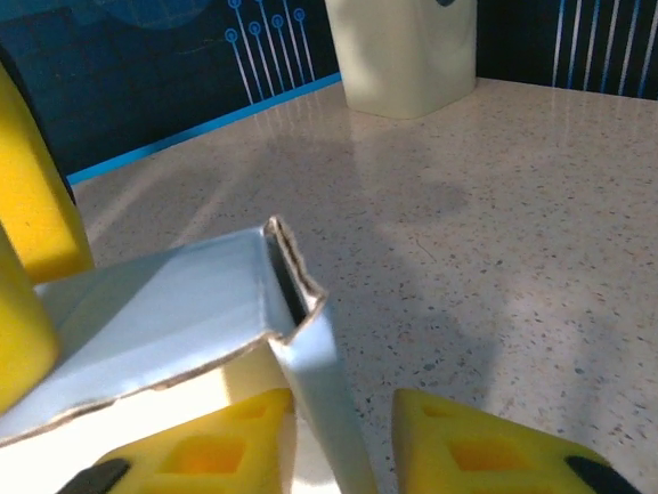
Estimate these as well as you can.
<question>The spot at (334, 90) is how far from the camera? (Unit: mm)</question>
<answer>610</answer>
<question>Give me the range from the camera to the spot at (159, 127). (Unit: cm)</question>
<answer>61.6</answer>
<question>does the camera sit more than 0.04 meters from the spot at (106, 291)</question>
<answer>Yes</answer>
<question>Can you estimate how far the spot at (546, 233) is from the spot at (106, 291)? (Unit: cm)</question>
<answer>25.8</answer>
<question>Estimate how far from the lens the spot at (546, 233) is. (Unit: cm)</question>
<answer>26.7</answer>
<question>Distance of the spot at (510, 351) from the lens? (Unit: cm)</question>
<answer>20.2</answer>
